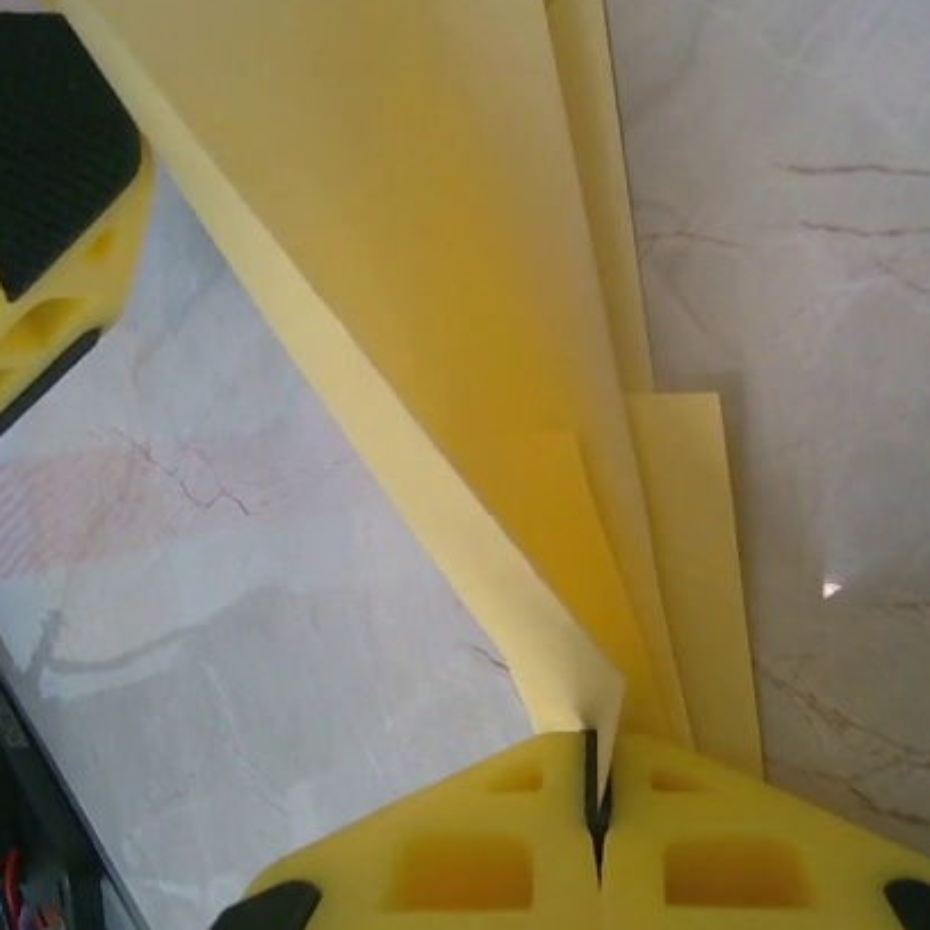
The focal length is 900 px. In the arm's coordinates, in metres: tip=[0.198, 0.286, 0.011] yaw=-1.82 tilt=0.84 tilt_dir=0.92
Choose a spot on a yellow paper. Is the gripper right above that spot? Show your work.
Yellow paper: at (675, 425)
Going straight down, the gripper lands at: (628, 768)
Error right in the image ≈ 0.009 m
Error up in the image ≈ 0.037 m
Image right, in the arm's axes = (cos(yaw), sin(yaw)) = (cos(-1.82), sin(-1.82)) = (-0.247, -0.969)
Image up, in the arm's axes = (-sin(yaw), cos(yaw)) = (0.969, -0.247)
Move = error right × image right + error up × image up = 0.009 × (-0.247, -0.969) + 0.037 × (0.969, -0.247) = (0.034, -0.018) m
New position = tip + move = (0.198, 0.286) + (0.034, -0.018) = (0.232, 0.268) m
Length of the move = √(0.034² + (-0.018)²) = 0.038 m
Lined up (within 0.02 m)? 0.038 ≥ 0.02, so no
